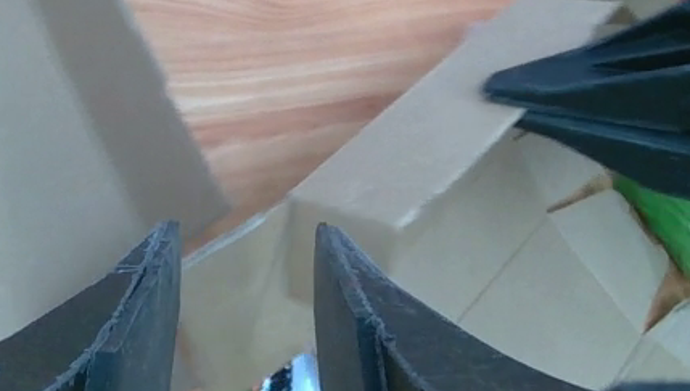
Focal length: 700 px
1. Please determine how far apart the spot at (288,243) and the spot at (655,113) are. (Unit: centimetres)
13.3 centimeters.
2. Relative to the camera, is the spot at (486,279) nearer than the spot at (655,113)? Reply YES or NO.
NO.
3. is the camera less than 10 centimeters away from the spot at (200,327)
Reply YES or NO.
NO.
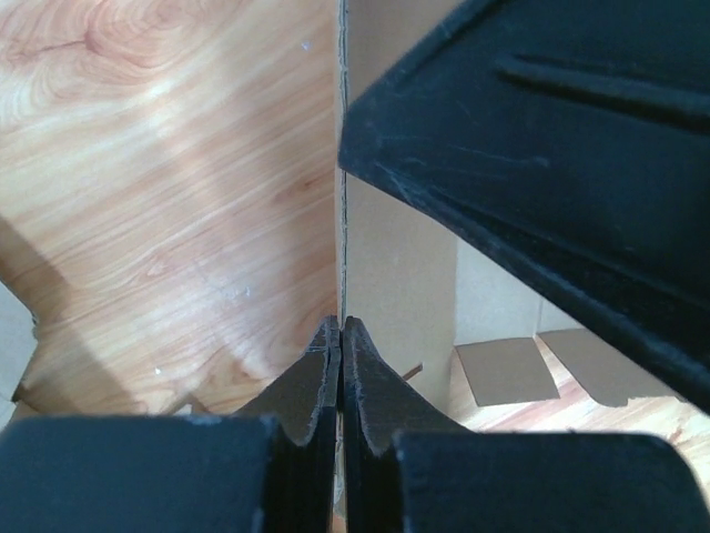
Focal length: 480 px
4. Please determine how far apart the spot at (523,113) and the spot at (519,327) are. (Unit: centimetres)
22.2 centimeters.
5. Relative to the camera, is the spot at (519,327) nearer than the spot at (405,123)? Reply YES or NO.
NO.
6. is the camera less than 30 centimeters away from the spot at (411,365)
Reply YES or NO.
YES.
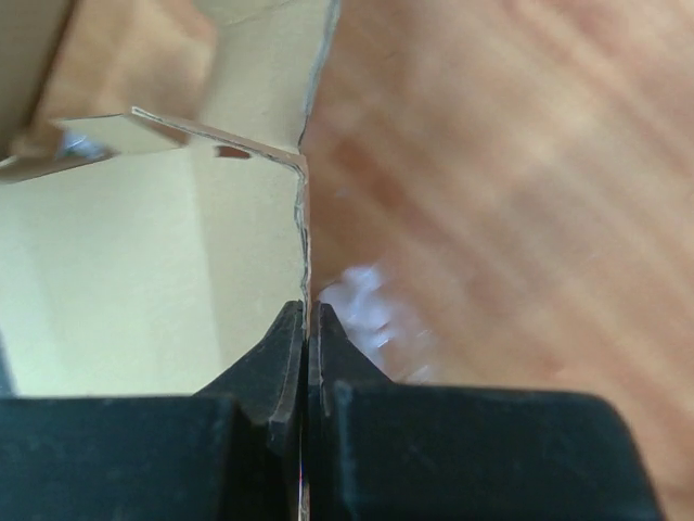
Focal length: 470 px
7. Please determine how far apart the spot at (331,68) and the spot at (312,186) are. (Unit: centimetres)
5.5 centimeters.
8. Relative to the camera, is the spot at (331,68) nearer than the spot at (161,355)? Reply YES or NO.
YES.
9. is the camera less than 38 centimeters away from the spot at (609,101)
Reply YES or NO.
YES.
